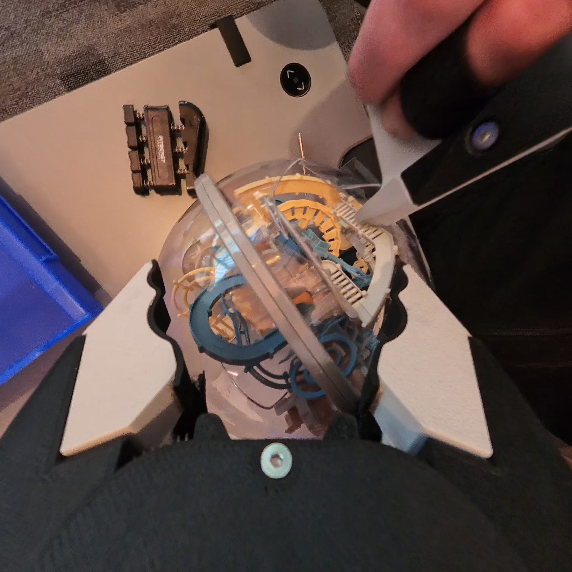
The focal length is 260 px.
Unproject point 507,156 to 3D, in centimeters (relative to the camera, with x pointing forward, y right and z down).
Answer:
(6.3, 5.3, -3.1)

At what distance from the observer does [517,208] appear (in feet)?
0.935

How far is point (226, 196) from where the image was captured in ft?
0.449

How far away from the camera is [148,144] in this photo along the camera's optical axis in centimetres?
25.7

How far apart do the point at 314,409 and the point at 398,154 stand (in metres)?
0.130

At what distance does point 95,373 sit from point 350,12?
58.13 inches

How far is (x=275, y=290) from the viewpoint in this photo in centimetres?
10.6

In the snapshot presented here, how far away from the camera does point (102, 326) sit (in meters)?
0.084

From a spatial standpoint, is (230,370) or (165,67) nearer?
(230,370)

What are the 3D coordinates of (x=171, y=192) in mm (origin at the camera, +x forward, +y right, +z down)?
(269, -123, -100)

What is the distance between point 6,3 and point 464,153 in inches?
57.46

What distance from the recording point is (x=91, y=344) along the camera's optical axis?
78 millimetres

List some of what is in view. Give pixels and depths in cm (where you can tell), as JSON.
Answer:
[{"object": "clear maze ball", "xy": [270, 288]}, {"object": "blue bin", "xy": [16, 284], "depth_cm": 25.1}]

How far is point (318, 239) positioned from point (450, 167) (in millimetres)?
68

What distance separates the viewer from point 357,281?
0.135m

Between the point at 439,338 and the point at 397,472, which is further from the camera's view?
the point at 439,338

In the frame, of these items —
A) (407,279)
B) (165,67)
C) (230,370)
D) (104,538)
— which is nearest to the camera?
(104,538)

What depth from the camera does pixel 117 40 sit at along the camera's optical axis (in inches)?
33.50
